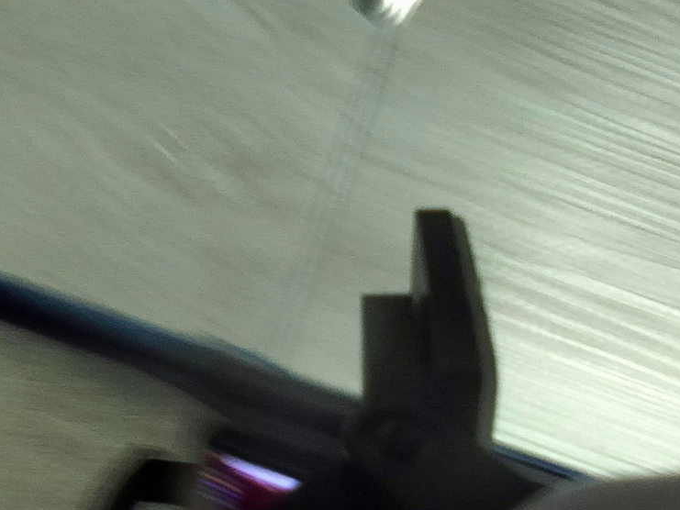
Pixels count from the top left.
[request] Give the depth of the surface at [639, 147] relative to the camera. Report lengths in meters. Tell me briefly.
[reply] Measured from the camera, the surface at [639, 147] is 0.319 meters away.
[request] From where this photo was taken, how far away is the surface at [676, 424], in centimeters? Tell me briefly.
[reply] In this image, the depth of the surface at [676, 424] is roughly 37.0 centimeters.
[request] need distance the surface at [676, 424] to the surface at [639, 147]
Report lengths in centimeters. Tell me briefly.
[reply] The estimated distance from the surface at [639, 147] to the surface at [676, 424] is 11.5 centimeters.
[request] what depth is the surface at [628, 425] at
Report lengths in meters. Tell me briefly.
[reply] Relative to the camera, the surface at [628, 425] sits at a depth of 0.374 meters.
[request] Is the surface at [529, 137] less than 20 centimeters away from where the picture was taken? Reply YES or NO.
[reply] NO
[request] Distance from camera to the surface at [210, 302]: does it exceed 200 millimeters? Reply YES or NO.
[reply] YES
